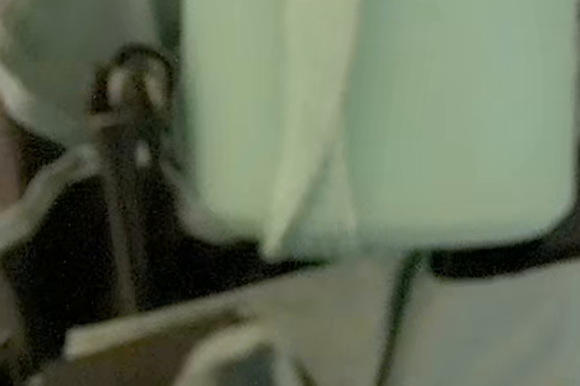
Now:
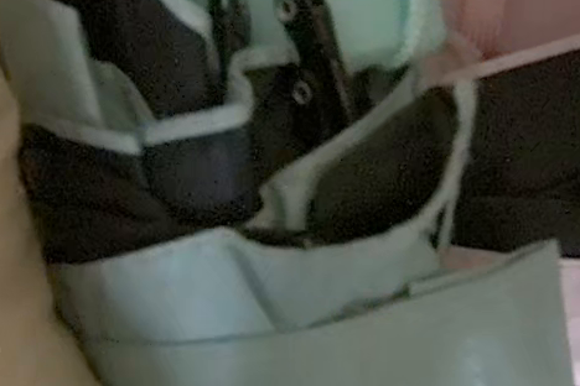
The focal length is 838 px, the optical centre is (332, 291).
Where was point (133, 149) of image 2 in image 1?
moved
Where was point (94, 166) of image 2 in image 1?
moved
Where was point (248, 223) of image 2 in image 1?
moved
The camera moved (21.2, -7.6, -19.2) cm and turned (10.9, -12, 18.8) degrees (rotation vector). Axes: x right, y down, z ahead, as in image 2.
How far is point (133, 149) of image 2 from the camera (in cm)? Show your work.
In image 1: it moved, so can't triangulate
Depth by eye ≈ 9.3 cm
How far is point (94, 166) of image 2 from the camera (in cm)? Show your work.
In image 1: it moved, so can't triangulate
Depth by eye ≈ 9.6 cm
